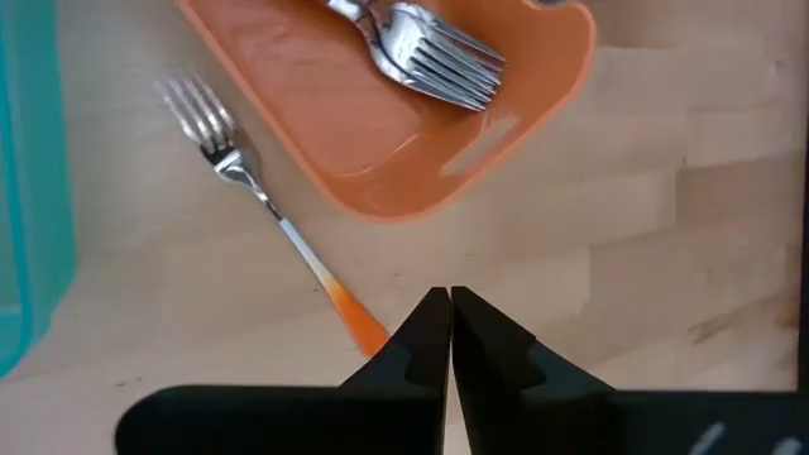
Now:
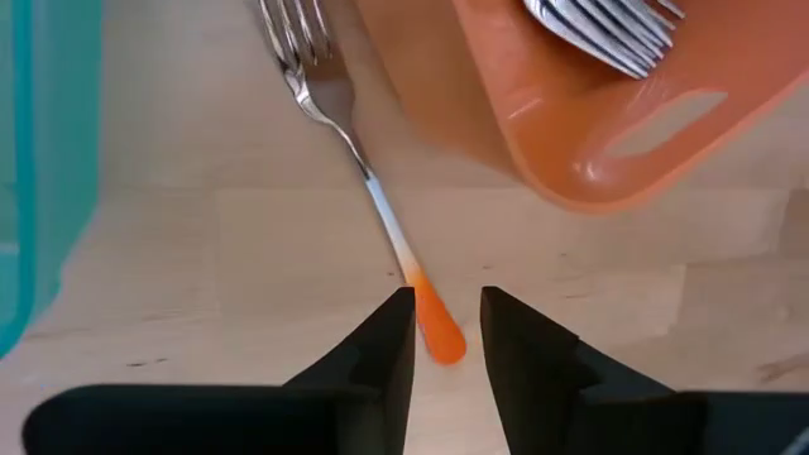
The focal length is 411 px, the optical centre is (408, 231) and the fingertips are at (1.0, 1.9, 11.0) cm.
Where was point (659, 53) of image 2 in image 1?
[492, 90]
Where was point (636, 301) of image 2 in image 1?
[545, 285]
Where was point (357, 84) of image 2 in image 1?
[262, 152]
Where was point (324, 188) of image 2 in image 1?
[247, 233]
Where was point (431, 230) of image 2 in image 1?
[343, 252]
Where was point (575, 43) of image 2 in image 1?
[424, 92]
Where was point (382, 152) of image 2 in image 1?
[288, 198]
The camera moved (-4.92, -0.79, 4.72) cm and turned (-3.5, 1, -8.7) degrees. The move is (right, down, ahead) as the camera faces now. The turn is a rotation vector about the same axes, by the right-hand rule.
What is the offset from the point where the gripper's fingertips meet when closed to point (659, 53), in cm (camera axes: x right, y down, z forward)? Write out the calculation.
In image 1: (492, 90)
Lens distortion: small
Corrected for the turn = (492, 90) rotated by (3.5, -1, 8.7) degrees = (509, 76)
Shift in x = 509 − 659 = -150 px
Pixels from centre = 509 − 408 = 101 px
Depth = (focal length × move right − pixels from centre × move ahead) ÷ shift = (411 × (-4.92) − 101 × 4.72) ÷ (-150) = (-2022.12 − 476.72) ÷ (-150) = -2498.84 ÷ (-150) = 16.7 cm
Right of the camera = (x − centre x) × depth ÷ focal length = (659 − 408) × 16.7 ÷ 411 = 10.2 cm
Down from the camera = (y − centre y) × depth ÷ focal length = (53 − 231) × 16.7 ÷ 411 = -7.2 cm
Offset = (right, down, depth) − fingertips = (10.2, -7.2, 16.7) − (1.0, 1.9, 11.0) = (9.2, -9.1, 5.7) cm
If I closed now, would that point be between the fingertips? no
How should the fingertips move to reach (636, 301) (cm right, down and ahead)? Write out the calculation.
In image 1: (545, 285)
Lens distortion: small
Corrected for the turn = (545, 285) rotated by (3.5, -1, 8.7) degrees = (528, 279)
Shift in x = 528 − 636 = -108 px
Pixels from centre = 528 − 408 = 120 px
Depth = (focal length × move right − pixels from centre × move ahead) ÷ shift = (411 × (-4.92) − 120 × 4.72) ÷ (-108) = (-2022.12 − 566.4) ÷ (-108) = -2588.52 ÷ (-108) = 24.0 cm
Right of the camera ≈ 13.5 cm
Down from the camera ≈ 4.1 cm
Offset = (right, down, depth) − fingertips = (13.5, 4.1, 24.0) − (1.0, 1.9, 11.0) = (12.5, 2.2, 13.0) cm
If I closed now, would that point be between the fingertips? no
